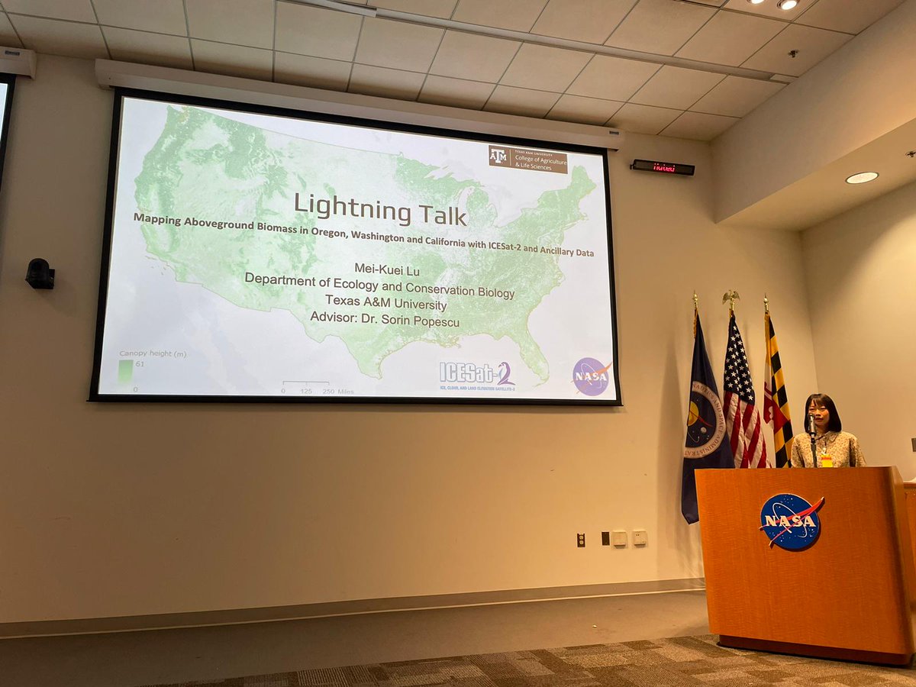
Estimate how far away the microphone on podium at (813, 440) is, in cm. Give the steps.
Edge pixels: (812, 413), (814, 467)
Actual size ≈ 29.0 cm
Apparent size = √((814 − 812)² + (467 − 413)²) = 54 px
Focal length ≈ 670 px
Distance = focal length × actual size / apparent size = 670 × 29.0 / 54 = 359.8 cm
